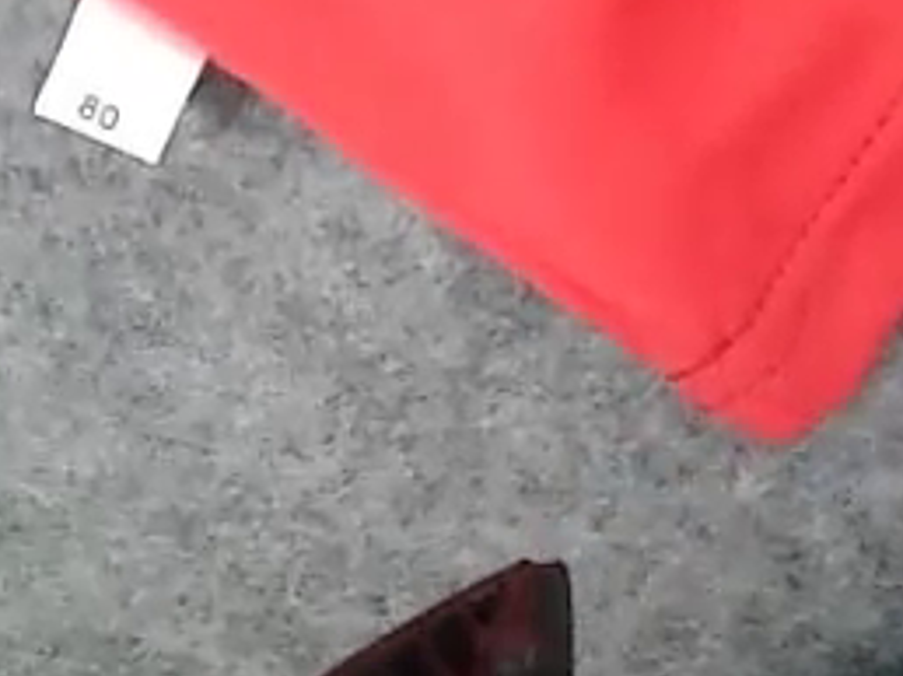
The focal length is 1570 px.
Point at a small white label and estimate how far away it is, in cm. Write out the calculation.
Pixel: (113, 75)
Endpoints: (60, 46), (182, 107)
Apparent size = √((182 − 60)² + (107 − 46)²) = 136 px
Physical size ≈ 1.5 cm
Distance from the camera = focal length × physical size / apparent size = 1570 × 1.5 / 136 = 17.3 cm
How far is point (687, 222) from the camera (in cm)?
18.6
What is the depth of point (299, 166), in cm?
19.0
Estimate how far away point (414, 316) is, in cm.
19.8
